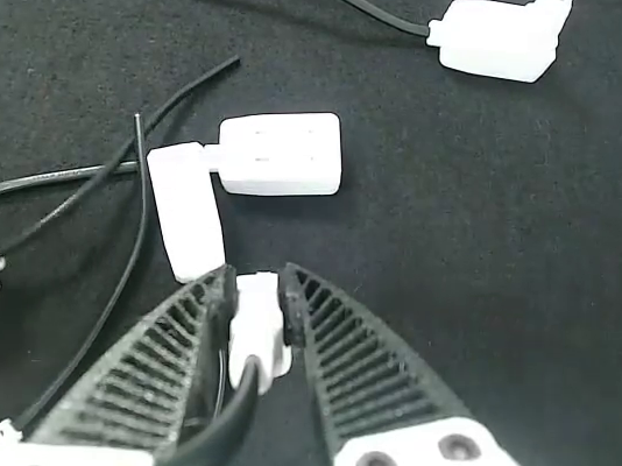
### What distance separates the surface at column 458, row 322 from the camera (mm)?
217 mm

### What's the depth to the surface at column 355, row 333 (mm)?
107 mm

### What's the depth to the surface at column 497, row 365 (mm)?
215 mm

### Which is further off, the surface at column 8, row 284 or the surface at column 445, row 19?
the surface at column 445, row 19

### Work out how far the surface at column 551, row 303 is from the camera's viewpoint. Report lengths in mm.
225 mm

### The surface at column 551, row 303 is how far from the surface at column 458, row 322 (mm)?
41 mm

